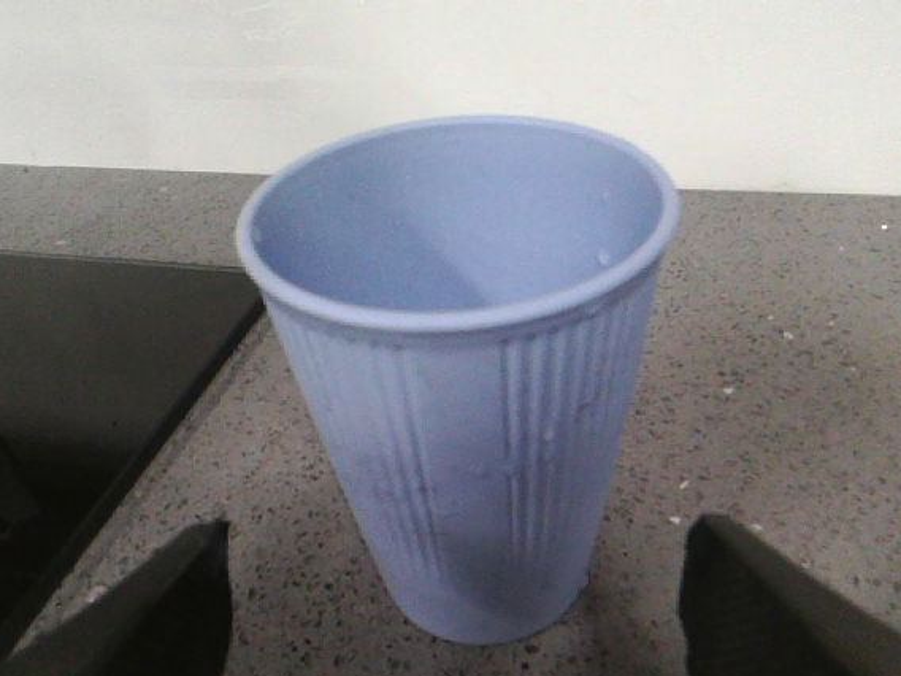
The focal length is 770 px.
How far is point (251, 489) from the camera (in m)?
0.24
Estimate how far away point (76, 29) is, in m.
0.40
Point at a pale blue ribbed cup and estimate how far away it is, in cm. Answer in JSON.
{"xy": [454, 270], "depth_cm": 19.0}
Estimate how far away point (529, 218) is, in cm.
17.8
